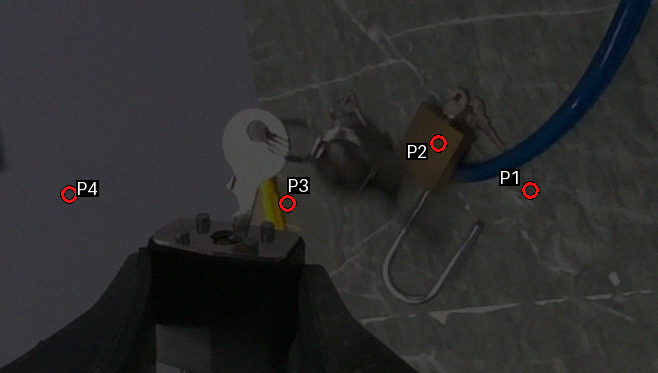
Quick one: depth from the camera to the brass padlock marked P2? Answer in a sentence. Its depth is about 45.3 centimeters.
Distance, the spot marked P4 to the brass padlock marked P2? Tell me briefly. Looks like 41.6 centimeters.
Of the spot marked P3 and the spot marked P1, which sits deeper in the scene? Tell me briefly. The spot marked P3.
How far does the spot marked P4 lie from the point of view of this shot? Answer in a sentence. The depth is 67.5 centimeters.
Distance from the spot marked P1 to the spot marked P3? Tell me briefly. Around 37.7 centimeters.
